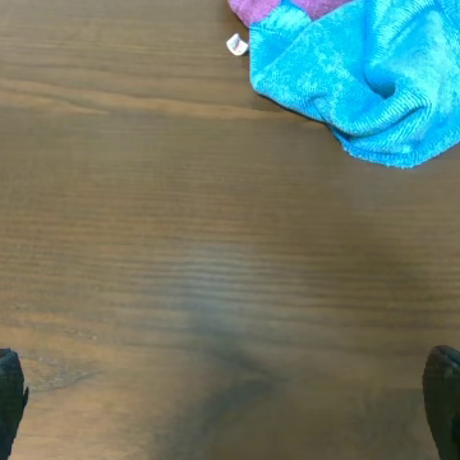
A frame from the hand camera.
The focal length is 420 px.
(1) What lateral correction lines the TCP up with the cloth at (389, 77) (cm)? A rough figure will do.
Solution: Measured sideways from the fingers, the position of the cloth at (389, 77) is 10 cm to the right.
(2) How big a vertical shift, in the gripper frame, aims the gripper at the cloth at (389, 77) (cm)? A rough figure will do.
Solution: In the gripper frame, the vertical correction needed to align with the cloth at (389, 77) is 5 cm up.
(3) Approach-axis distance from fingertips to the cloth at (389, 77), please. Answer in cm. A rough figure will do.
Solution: The remaining forward travel before the fingers are even with the cloth at (389, 77) is 20 cm.
